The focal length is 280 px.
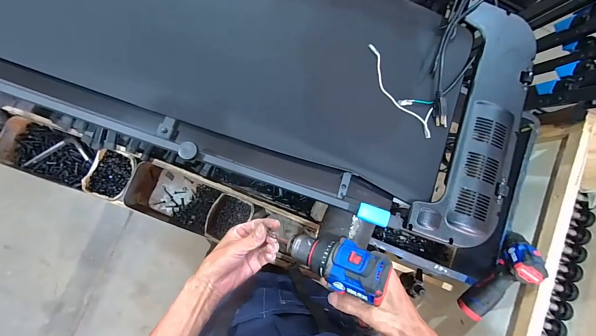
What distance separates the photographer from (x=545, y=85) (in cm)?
68.4

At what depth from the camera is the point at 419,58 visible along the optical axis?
0.550 m

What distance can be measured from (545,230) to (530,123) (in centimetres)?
29.5

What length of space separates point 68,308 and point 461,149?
5.340ft

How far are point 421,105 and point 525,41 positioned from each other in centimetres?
24.8

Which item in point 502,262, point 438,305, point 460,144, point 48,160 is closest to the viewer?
point 460,144

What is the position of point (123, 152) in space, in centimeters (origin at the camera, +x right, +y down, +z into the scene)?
(-44.4, -4.0, 70.5)

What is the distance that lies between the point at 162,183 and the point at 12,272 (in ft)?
3.630

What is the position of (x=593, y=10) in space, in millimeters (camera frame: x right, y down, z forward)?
(726, -388, 682)

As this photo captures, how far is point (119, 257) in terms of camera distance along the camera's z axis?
1261 mm

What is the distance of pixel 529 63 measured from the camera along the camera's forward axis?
0.544m

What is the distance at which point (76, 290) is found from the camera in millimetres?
1232

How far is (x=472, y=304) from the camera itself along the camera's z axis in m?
0.641

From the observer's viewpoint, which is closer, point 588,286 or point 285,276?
point 285,276

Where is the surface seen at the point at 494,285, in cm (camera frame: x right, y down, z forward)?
(43.7, 26.1, 61.7)

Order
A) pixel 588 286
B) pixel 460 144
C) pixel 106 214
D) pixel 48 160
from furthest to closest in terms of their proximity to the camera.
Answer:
1. pixel 106 214
2. pixel 588 286
3. pixel 48 160
4. pixel 460 144

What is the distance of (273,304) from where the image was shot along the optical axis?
0.464 meters

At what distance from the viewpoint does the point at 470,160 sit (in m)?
0.508

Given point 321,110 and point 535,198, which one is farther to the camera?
point 535,198

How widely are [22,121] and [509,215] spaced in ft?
4.188

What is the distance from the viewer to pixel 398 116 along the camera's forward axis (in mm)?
532

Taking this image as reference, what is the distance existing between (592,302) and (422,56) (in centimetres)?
115.9

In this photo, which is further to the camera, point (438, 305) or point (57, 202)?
point (57, 202)
